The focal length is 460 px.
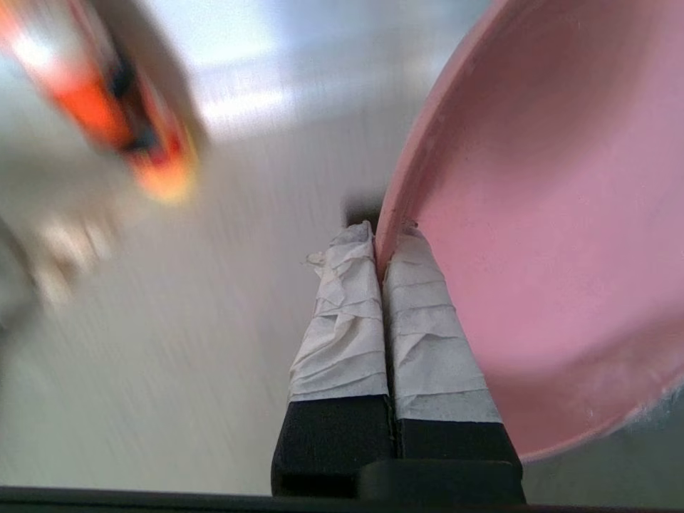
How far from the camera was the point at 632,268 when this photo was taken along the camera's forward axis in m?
0.191

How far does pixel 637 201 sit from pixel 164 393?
317mm

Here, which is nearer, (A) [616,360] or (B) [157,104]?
(A) [616,360]

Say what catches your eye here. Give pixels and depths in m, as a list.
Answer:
- orange bottle (121, 114): 0.308 m

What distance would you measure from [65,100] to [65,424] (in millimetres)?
231

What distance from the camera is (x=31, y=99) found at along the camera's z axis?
14.68 inches

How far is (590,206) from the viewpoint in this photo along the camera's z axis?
0.173 meters

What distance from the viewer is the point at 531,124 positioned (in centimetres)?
14.7

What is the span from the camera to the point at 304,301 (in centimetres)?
36.1

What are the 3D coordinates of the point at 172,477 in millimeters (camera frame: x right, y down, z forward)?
(-117, 152, 313)

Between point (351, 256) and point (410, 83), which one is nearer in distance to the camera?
point (351, 256)

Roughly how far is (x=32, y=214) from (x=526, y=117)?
1.406 feet

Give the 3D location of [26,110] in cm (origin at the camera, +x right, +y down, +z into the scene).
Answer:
(-26.6, -12.3, 38.2)

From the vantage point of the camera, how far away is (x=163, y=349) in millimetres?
357

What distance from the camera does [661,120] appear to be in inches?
6.43

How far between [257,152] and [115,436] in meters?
0.254

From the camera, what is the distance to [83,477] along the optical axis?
0.318 m

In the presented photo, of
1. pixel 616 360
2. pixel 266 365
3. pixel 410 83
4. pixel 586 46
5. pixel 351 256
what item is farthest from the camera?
pixel 410 83
